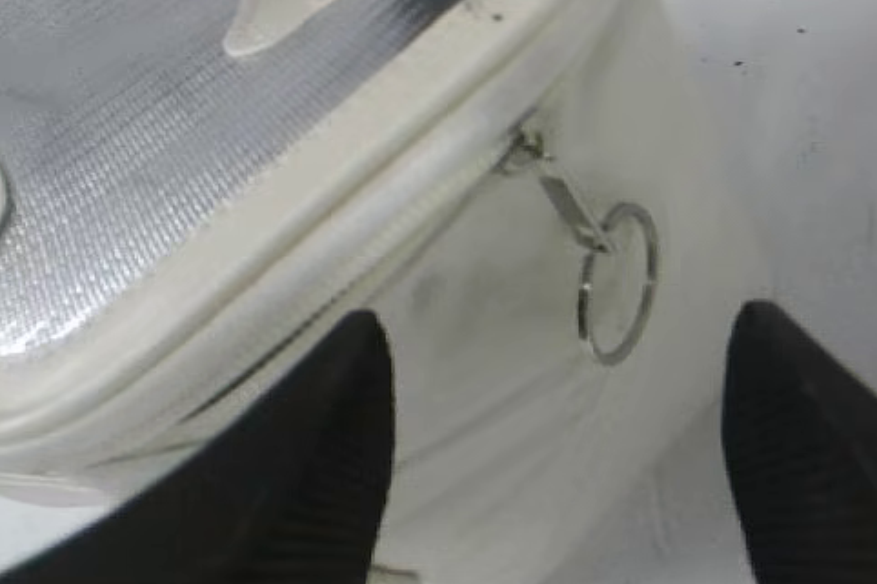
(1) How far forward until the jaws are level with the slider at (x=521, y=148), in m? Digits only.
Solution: 0.042
